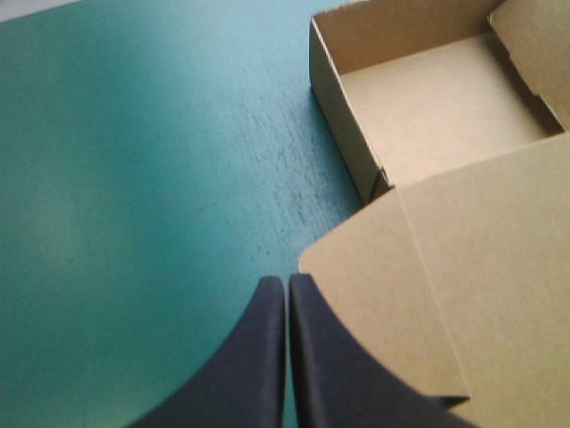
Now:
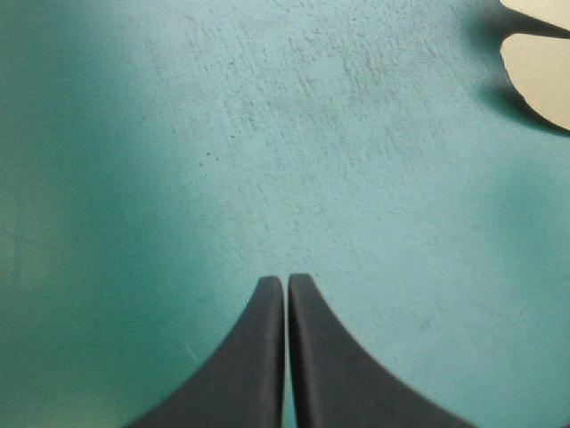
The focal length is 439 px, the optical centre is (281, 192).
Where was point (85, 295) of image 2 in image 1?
[151, 391]
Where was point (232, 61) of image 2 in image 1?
[282, 151]
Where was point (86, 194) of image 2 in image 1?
[150, 289]
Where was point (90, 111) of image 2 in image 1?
[152, 203]
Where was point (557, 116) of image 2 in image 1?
out of view
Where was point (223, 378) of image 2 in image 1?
on the gripper
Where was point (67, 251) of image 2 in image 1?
[134, 346]
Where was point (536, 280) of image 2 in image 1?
out of view
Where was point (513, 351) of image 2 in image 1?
out of view
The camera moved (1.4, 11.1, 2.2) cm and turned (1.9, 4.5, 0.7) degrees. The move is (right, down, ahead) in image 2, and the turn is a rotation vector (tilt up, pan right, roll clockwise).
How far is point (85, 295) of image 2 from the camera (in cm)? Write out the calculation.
Same point in image 1: (151, 391)
Lens distortion: small
Without the rotation = (151, 391) rotated by (-1.9, -4.5, -0.7) degrees = (113, 416)
Disparity in y = 416 − 295 = 121 px
Pixels from centre = 416 − 192 = 224 px
Depth = (focal length × move down − pixels from centre × move ahead) ÷ disparity = (439 × 11.1 − 224 × 2.2) ÷ 121 = (4872.9 − 492.8) ÷ 121 = 4380.1 ÷ 121 = 36.2 cm
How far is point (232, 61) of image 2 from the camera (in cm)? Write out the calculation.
Same point in image 1: (282, 151)
Lens distortion: small
Without the rotation = (282, 151) rotated by (-1.9, -4.5, -0.7) degrees = (247, 166)
Disparity in y = 166 − 61 = 105 px
Pixels from centre = 166 − 192 = -26 px
Depth = (focal length × move down − pixels from centre × move ahead) ÷ disparity = (439 × 11.1 − (-26) × 2.2) ÷ 105 = (4872.9 − (-57.2)) ÷ 105 = 4930.1 ÷ 105 = 47.0 cm
